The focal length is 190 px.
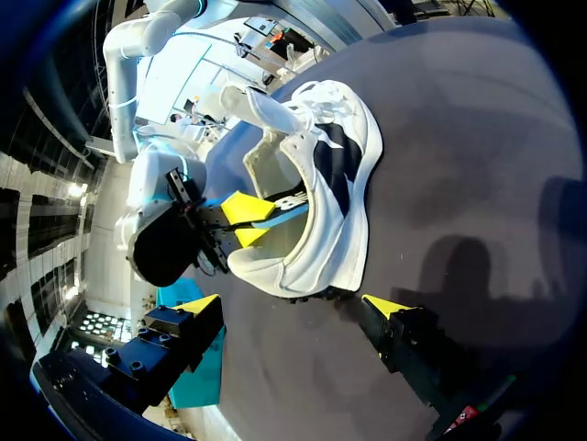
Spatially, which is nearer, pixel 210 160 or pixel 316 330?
pixel 316 330

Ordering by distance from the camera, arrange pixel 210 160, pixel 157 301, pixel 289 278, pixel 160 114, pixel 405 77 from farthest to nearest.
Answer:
pixel 160 114 → pixel 210 160 → pixel 157 301 → pixel 405 77 → pixel 289 278

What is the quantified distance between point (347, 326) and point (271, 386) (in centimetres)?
18.8

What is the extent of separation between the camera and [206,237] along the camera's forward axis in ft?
0.65

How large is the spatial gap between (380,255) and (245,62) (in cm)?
376.4

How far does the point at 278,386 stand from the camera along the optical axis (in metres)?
0.23

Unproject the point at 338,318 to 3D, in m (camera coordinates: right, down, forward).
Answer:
(0.052, 0.103, 0.193)

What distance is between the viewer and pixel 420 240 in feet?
0.49

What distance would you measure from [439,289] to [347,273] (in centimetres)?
9.2

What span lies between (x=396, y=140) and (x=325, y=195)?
122 millimetres

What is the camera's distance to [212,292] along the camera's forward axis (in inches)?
18.49

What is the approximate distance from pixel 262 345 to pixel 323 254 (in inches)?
8.79

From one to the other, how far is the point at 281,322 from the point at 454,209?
0.26m

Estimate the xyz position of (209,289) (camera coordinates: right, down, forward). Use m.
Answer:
(-0.231, 0.181, 0.490)

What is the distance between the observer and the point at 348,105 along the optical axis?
185 mm

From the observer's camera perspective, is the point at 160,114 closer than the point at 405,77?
No

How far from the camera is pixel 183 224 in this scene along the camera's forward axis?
0.611 ft

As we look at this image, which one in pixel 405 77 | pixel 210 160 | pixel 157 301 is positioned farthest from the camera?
pixel 210 160

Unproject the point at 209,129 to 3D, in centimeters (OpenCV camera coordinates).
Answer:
(-170.0, -198.6, 341.2)

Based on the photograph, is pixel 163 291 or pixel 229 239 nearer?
pixel 229 239

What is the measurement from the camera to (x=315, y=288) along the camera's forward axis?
0.16 meters

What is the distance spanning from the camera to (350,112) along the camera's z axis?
0.18 m

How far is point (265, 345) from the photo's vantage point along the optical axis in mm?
269
